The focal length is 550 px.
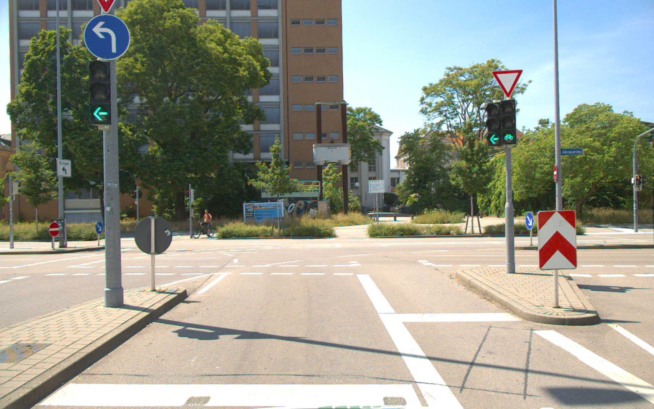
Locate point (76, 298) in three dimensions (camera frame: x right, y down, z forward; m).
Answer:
(-4.24, 1.54, 9.11)

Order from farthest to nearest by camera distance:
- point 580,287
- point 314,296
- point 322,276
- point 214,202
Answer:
point 214,202 > point 322,276 > point 580,287 > point 314,296

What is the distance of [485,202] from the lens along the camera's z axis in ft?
183

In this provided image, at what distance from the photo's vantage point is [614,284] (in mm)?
9736

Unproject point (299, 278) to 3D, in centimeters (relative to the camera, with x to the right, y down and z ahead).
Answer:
(-65, 148, 1105)

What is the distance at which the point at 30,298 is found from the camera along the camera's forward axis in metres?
9.29

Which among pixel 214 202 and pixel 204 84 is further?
pixel 214 202

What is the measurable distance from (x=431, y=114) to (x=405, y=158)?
355 inches

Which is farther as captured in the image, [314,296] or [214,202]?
[214,202]

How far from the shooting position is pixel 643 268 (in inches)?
461

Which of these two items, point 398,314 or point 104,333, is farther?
point 398,314

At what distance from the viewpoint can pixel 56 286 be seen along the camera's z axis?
10.8 metres

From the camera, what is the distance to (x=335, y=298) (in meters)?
8.78

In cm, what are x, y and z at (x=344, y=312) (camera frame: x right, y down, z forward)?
(17, 147, 765)

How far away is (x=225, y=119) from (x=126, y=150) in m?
9.41

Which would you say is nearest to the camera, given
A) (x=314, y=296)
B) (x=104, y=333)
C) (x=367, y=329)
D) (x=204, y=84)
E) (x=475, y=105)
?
(x=104, y=333)

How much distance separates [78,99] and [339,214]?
2287 cm

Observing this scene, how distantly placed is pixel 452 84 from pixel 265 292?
5656 cm

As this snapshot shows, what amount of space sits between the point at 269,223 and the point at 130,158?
12058 millimetres

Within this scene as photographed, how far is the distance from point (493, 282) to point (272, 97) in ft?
218

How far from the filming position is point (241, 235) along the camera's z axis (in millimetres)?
35258

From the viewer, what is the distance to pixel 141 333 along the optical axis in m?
6.37

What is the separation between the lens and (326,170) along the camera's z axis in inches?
2396
